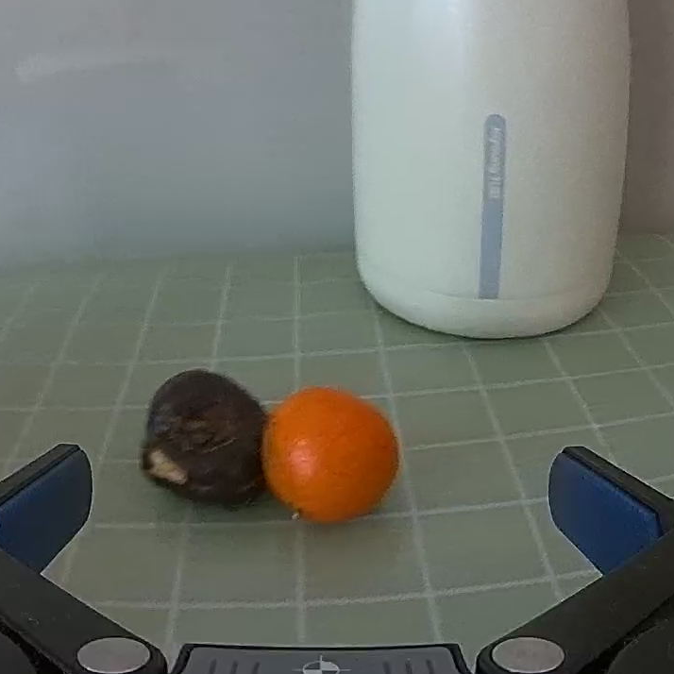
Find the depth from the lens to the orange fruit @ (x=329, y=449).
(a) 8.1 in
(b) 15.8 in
(a)

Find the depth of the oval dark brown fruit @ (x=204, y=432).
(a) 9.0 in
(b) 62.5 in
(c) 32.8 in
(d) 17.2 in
(a)

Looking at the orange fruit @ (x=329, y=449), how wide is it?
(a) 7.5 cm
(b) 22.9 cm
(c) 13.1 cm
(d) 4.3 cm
(d)

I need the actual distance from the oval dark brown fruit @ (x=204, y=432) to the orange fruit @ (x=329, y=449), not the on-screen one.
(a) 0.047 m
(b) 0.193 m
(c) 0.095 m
(a)

